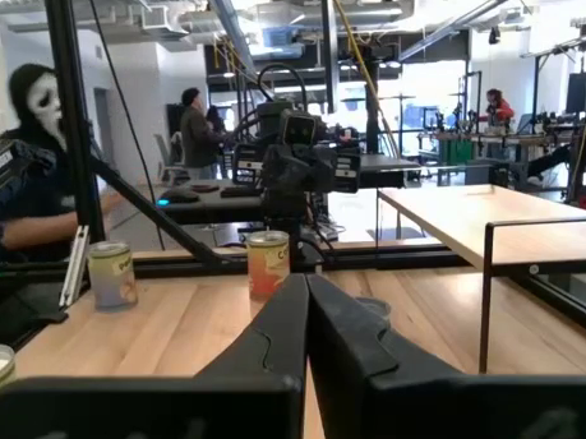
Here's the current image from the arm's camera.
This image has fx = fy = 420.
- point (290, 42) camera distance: 483.7 cm
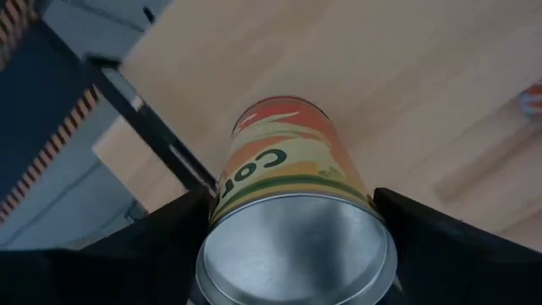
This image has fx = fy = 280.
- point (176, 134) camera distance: 20.1 cm
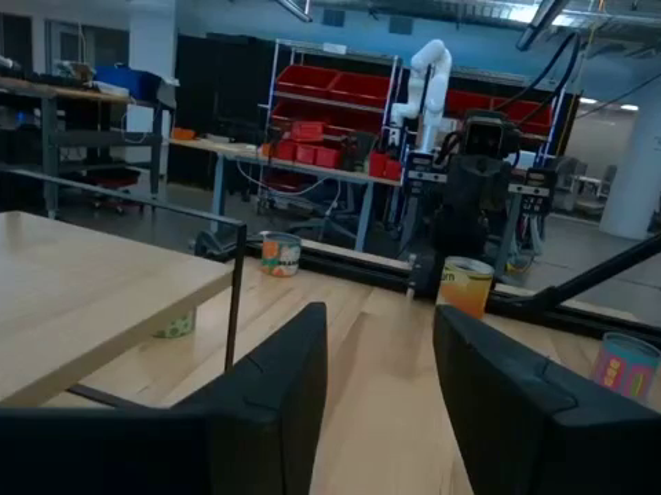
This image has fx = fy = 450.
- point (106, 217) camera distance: 396.1 cm
